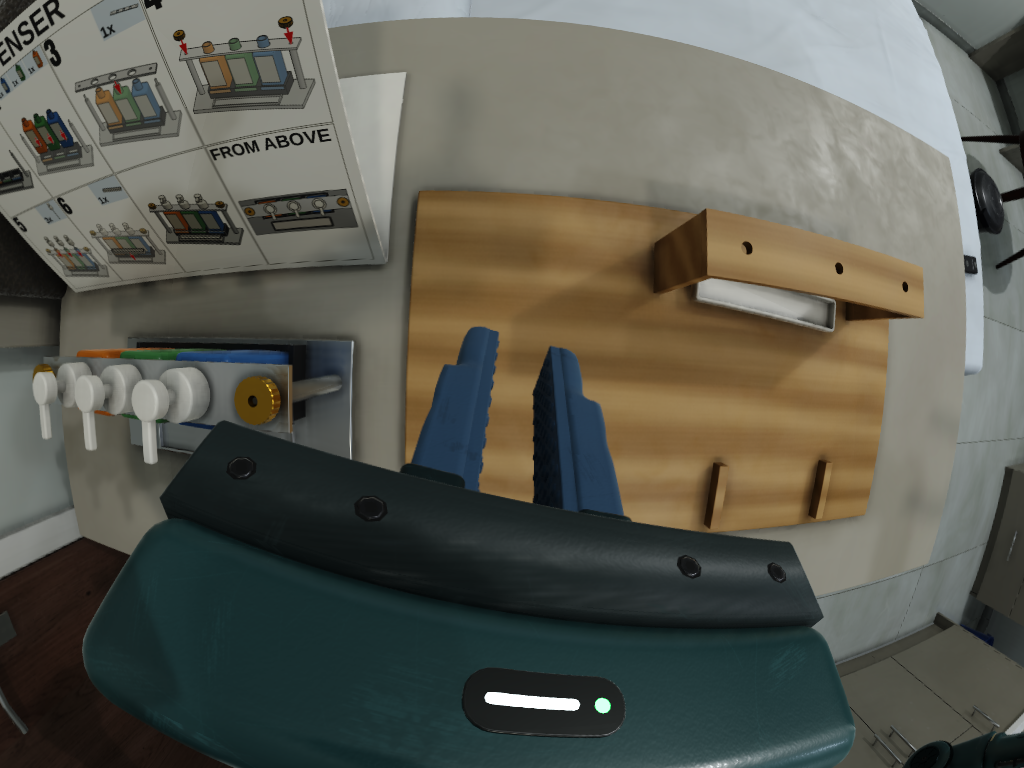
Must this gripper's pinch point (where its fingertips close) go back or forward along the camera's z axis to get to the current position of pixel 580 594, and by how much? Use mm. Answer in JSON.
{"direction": "back", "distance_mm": 98}

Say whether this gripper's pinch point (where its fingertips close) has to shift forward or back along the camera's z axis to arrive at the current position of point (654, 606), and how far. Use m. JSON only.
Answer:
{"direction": "back", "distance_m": 0.097}

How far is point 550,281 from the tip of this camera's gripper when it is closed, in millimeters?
209

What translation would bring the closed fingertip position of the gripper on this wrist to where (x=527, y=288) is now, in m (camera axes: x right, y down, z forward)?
(0.011, -0.069, 0.193)

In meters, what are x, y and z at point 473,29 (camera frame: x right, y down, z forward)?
(-0.038, -0.346, 0.330)

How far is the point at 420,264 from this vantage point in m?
0.341

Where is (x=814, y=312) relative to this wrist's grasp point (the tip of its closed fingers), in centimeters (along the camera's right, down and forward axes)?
(28.9, -6.1, 19.6)

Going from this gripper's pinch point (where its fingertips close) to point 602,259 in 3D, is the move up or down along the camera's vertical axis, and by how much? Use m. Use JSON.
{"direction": "up", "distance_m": 0.094}

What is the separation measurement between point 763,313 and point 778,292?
34mm

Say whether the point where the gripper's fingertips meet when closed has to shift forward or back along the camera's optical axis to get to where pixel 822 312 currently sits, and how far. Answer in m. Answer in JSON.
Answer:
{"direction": "forward", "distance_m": 0.196}

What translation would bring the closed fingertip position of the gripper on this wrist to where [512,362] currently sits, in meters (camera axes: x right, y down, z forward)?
(-0.001, -0.010, 0.197)

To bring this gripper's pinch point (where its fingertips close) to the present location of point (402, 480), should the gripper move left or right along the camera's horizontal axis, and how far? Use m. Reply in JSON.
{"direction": "left", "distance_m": 0.018}

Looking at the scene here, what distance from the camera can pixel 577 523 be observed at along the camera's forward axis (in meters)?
0.066

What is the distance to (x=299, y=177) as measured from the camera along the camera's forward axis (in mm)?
254

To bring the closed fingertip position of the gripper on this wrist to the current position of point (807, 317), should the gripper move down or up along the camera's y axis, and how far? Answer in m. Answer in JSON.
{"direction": "up", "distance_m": 0.056}

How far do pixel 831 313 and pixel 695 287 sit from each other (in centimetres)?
15.7

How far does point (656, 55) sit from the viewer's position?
33.6 centimetres

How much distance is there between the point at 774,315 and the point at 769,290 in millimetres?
26

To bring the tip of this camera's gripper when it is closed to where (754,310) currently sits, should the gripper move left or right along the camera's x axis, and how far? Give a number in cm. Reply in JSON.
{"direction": "right", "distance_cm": 20.8}

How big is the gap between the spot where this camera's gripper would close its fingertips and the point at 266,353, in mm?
230
